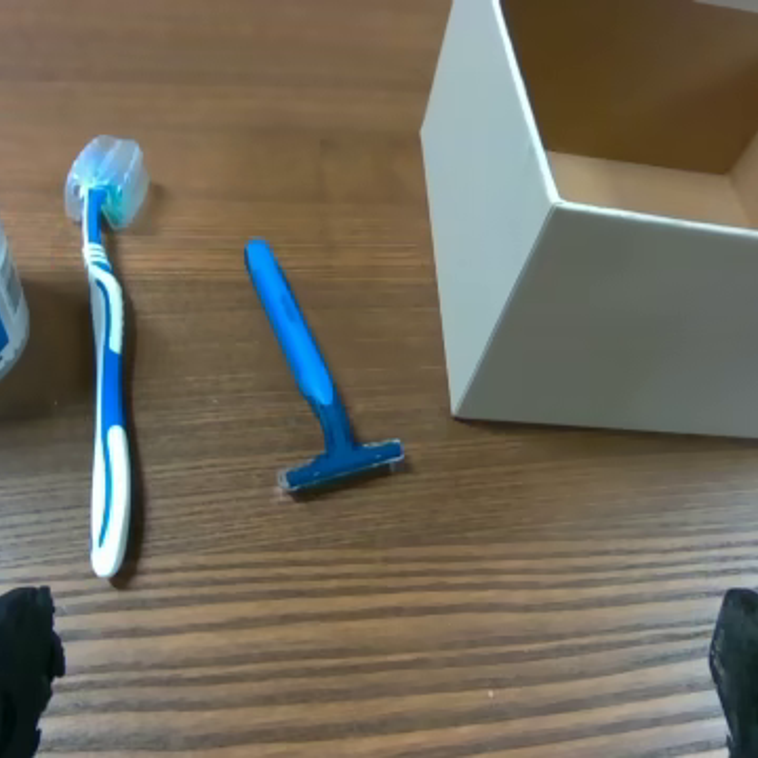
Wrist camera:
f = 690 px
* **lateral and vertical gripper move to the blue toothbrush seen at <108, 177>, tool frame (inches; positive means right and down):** -4.5, -1.0
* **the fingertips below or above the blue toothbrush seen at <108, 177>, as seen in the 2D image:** below
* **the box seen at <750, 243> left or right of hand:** right
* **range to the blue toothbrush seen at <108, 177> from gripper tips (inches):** 9.6
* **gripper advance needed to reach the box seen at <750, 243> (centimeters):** 12.6
